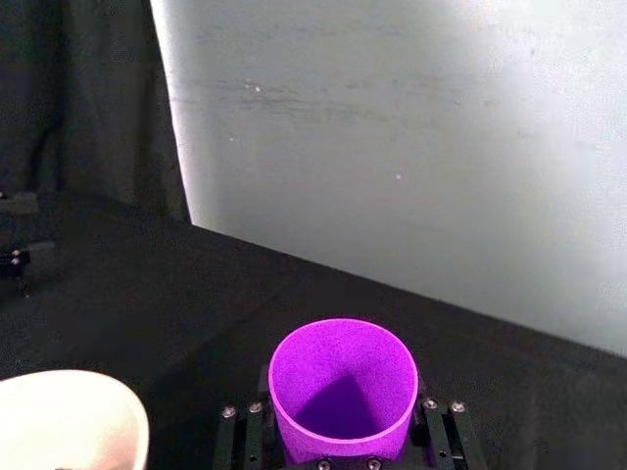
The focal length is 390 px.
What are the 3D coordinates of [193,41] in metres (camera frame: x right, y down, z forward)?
(-0.262, -0.428, 0.843)

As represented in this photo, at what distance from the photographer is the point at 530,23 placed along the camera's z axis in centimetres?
51.9

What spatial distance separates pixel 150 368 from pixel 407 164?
52.5cm

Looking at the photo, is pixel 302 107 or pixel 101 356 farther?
pixel 302 107

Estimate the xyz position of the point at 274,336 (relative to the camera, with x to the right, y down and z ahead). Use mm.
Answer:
(-36, 96, 367)

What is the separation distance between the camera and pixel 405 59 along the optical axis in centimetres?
62.1

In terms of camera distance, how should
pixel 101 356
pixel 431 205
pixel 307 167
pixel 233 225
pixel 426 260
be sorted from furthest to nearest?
pixel 233 225, pixel 307 167, pixel 426 260, pixel 431 205, pixel 101 356

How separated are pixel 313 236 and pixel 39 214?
51.0 cm

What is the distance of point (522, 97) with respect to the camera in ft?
1.819

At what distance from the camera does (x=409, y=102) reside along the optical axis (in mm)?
642

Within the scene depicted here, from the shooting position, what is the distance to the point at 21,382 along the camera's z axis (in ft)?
0.706

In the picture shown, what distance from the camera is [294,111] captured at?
76.7 cm

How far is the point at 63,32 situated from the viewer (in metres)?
0.718

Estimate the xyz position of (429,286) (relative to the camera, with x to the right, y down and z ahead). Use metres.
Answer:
(0.227, 0.099, 0.750)

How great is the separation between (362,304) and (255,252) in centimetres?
17.6

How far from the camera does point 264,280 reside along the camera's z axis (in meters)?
0.452

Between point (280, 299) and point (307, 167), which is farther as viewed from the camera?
point (307, 167)

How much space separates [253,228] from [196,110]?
0.311 metres

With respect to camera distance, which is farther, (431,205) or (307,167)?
(307,167)

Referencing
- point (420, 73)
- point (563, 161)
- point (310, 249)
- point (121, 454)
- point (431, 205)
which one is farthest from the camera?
point (310, 249)

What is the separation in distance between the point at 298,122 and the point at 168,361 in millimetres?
557

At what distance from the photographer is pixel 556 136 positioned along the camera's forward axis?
1.802ft

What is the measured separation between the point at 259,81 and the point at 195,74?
187 millimetres
